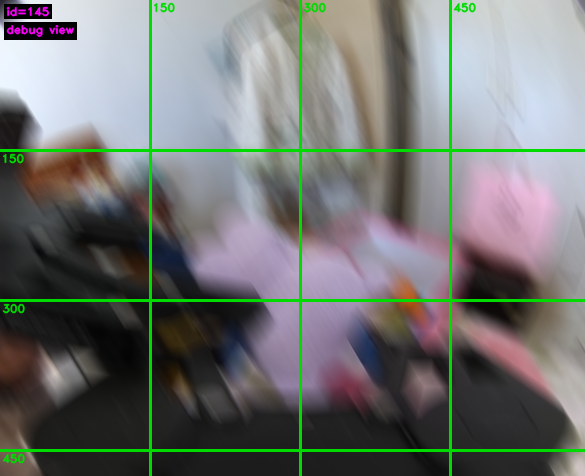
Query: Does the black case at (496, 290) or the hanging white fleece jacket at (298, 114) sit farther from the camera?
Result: the hanging white fleece jacket
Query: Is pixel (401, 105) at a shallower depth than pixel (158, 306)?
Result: no
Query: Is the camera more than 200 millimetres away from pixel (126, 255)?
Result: no
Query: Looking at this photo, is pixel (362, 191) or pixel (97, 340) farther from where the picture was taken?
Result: Farther: pixel (362, 191)
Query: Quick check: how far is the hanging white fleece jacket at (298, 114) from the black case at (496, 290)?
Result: About 903 millimetres apart.
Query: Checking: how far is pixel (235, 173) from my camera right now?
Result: Roughly 1603 millimetres.
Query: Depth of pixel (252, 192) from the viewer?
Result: Around 1058 millimetres.
